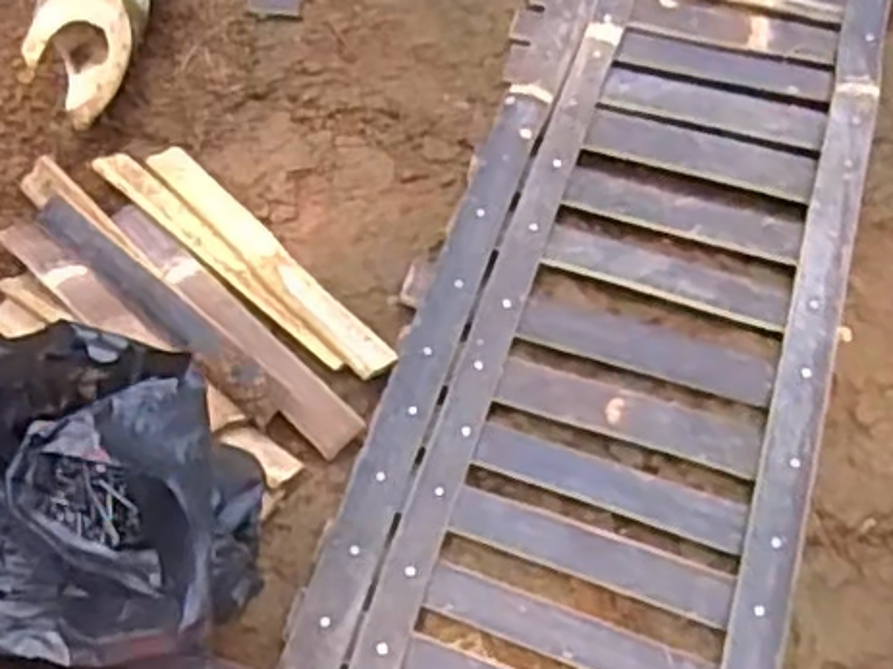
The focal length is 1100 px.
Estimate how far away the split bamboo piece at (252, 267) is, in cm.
64.3
